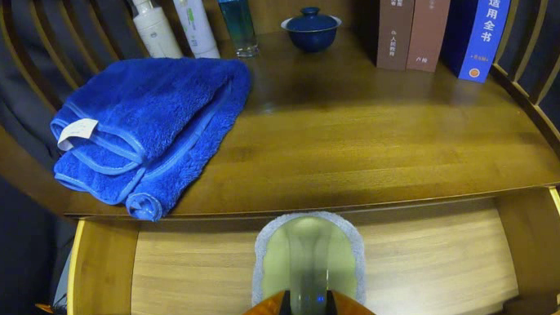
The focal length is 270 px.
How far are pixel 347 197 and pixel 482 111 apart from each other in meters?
0.194

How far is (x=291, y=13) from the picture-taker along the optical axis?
367 mm

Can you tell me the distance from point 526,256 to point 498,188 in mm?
135

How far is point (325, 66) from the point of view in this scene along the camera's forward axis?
0.310 m

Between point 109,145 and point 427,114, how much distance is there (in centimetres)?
29.4

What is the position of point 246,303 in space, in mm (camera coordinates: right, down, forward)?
(-40, 178, 245)

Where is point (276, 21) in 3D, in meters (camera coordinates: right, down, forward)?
(-0.013, -0.254, 0.382)

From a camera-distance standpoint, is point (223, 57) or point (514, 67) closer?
point (514, 67)

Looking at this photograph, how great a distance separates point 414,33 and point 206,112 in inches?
9.25

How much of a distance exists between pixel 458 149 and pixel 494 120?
8.0 centimetres

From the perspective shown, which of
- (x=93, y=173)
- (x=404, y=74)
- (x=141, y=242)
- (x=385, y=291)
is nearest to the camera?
(x=93, y=173)

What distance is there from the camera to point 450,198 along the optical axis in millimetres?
169

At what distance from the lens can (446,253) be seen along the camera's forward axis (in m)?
0.236

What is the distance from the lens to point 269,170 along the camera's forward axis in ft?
0.707

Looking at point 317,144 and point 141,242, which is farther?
point 141,242

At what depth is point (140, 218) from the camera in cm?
17.6

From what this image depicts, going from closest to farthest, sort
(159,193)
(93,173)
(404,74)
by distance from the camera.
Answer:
(159,193) < (93,173) < (404,74)

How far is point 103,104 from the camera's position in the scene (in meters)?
0.222

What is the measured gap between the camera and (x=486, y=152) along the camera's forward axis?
0.188 metres

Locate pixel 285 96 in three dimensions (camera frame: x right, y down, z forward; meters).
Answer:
(0.004, -0.074, 0.278)

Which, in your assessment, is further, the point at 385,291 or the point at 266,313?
the point at 385,291

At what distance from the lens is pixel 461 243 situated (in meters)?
0.238

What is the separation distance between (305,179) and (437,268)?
0.624 feet
